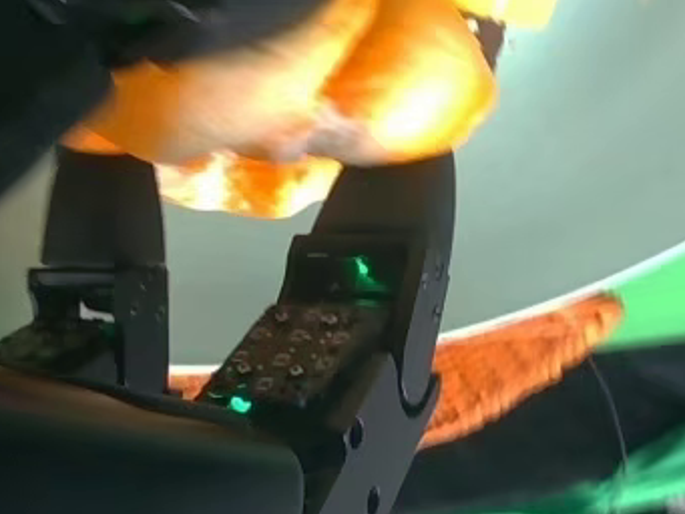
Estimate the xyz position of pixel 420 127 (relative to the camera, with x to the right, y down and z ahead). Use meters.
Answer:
(0.011, -0.019, 0.113)

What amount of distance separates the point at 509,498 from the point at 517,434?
0.253 ft

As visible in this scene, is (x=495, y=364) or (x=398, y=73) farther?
(x=495, y=364)

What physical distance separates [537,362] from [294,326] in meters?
0.265

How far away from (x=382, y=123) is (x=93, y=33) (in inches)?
1.80

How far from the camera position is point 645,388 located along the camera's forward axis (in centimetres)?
103.6

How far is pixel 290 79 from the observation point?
101 mm

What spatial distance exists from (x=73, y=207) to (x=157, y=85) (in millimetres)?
38

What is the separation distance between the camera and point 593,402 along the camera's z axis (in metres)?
1.003

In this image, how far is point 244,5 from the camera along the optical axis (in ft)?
0.280

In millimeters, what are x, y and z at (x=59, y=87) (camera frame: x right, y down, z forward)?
(-27, -16, 73)

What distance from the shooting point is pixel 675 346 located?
106.6 centimetres

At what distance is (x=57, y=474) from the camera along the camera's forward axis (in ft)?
0.187

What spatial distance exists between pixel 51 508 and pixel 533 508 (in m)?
0.973

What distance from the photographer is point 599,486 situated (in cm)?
97.3

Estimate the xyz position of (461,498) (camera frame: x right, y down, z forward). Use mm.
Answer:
(137, 280, 910)

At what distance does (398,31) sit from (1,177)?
58 mm

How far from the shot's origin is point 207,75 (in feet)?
0.317

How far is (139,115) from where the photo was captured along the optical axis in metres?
0.101
